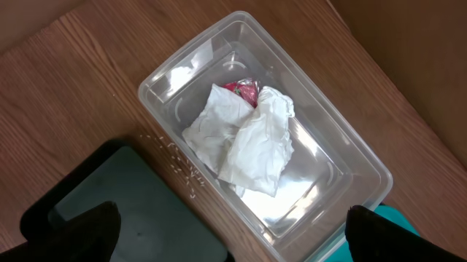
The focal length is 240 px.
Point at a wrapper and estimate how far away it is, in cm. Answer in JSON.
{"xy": [244, 89], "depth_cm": 39.3}
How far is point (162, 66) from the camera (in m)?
0.296
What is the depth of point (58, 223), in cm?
36.1
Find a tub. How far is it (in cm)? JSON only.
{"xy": [310, 185], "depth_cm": 40.3}
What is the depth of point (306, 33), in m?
0.436
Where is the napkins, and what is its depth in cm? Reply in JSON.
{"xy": [248, 138], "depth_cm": 34.2}
